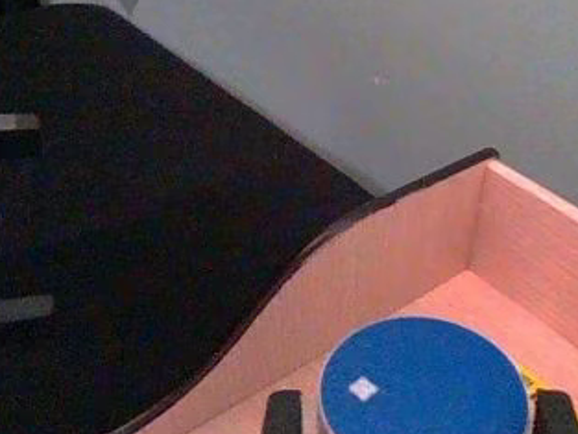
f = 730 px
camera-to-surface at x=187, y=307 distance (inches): 16.1
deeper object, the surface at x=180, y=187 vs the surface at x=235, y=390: surface at x=180, y=187
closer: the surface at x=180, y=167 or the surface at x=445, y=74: surface at x=445, y=74
